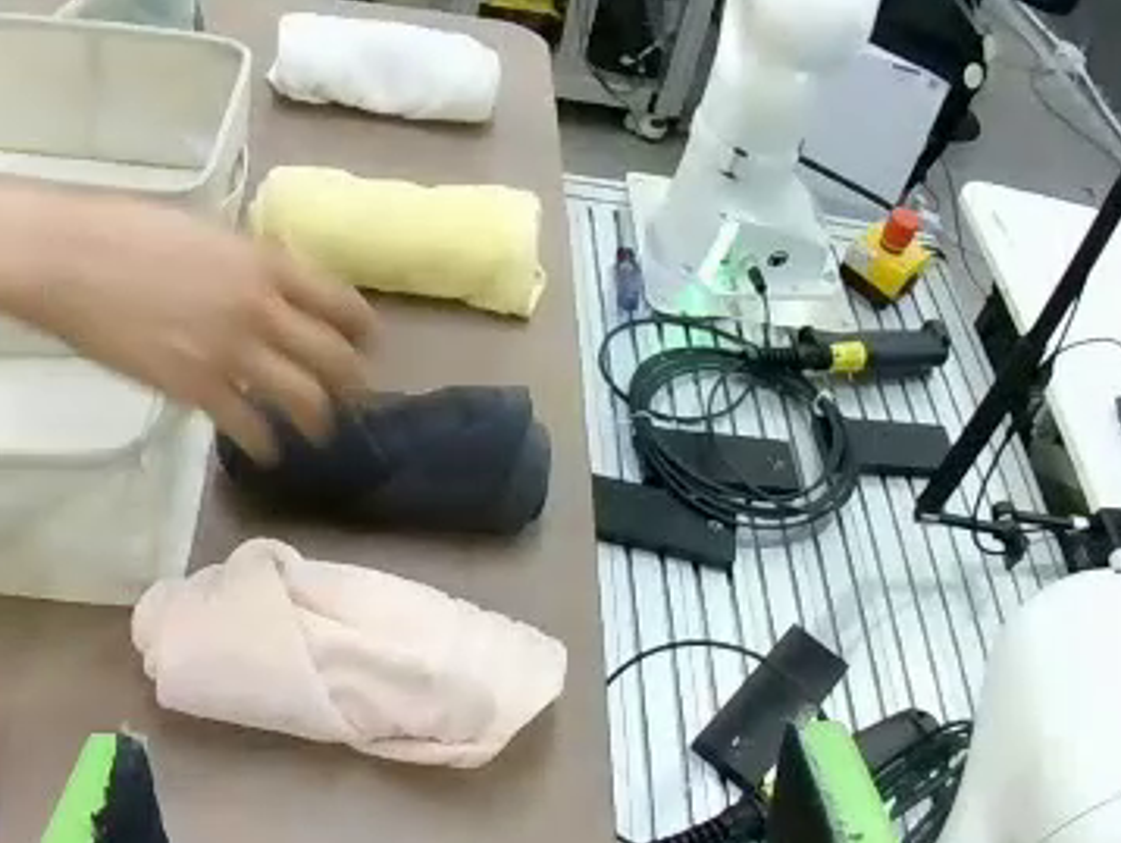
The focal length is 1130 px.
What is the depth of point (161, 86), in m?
0.809
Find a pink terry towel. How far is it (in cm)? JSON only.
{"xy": [374, 662], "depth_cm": 60.8}
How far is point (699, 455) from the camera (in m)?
0.977
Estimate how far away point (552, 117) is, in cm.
101.3
